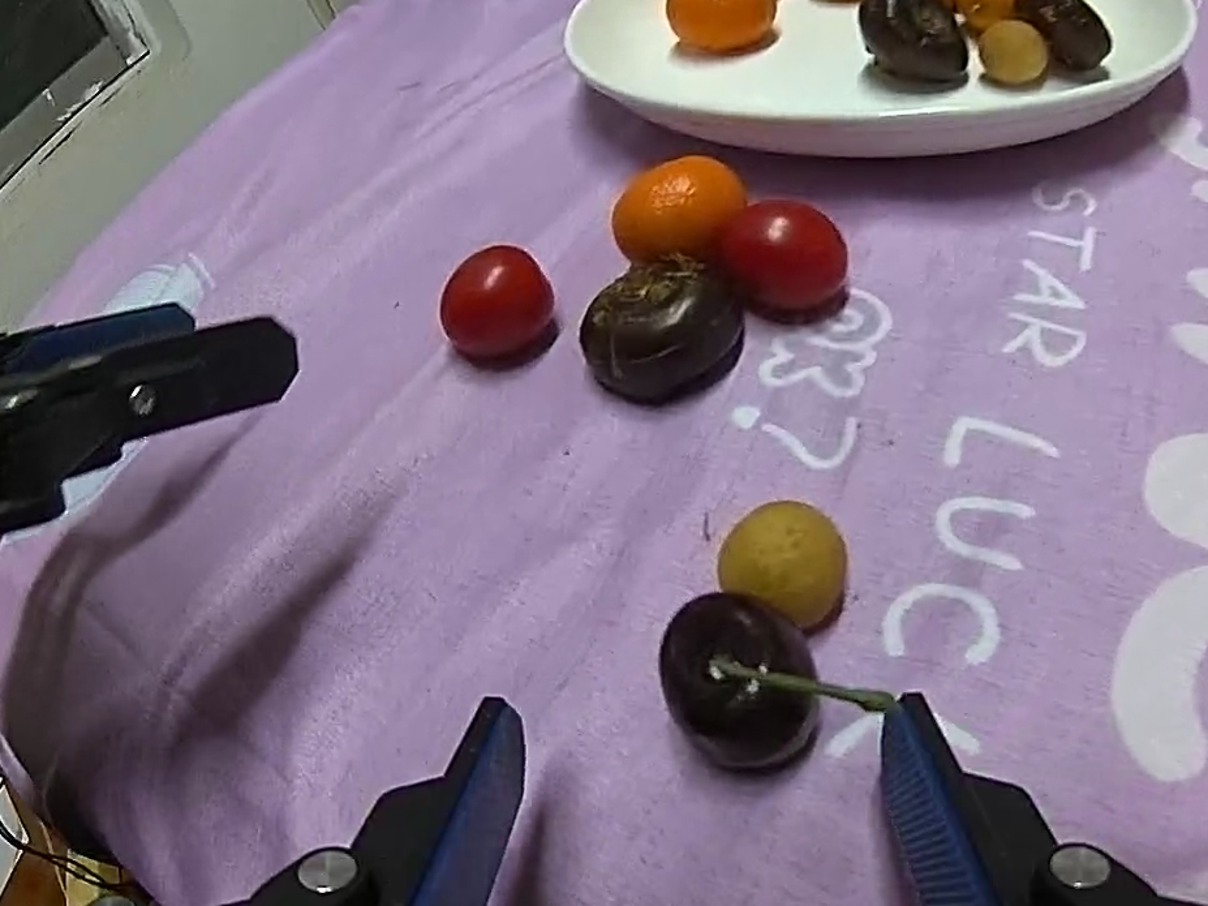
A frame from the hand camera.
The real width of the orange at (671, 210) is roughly 3.6 cm.
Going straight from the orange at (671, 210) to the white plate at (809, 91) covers 11.0 cm.
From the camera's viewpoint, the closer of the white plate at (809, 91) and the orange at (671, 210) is the orange.
